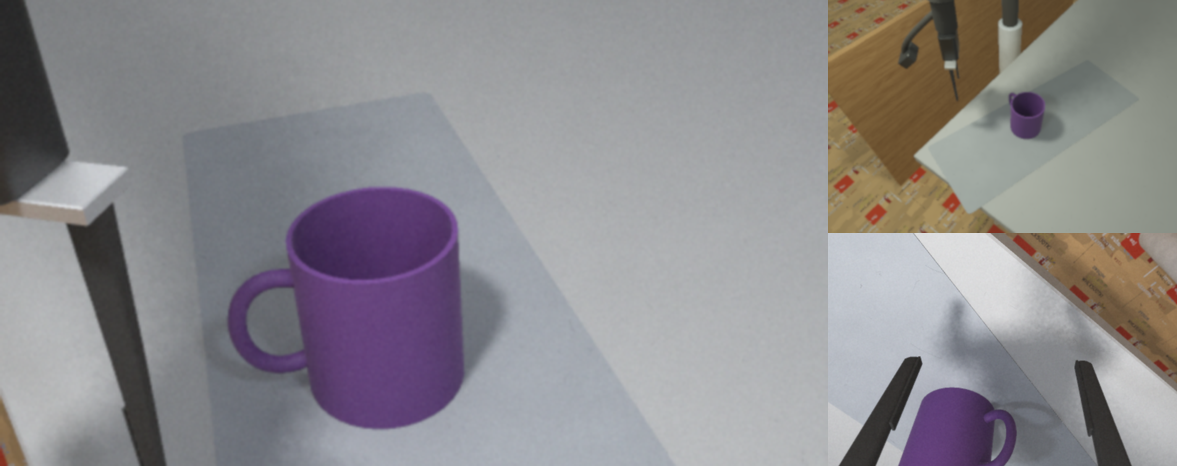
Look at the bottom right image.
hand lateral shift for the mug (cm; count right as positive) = -5
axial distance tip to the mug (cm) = 3
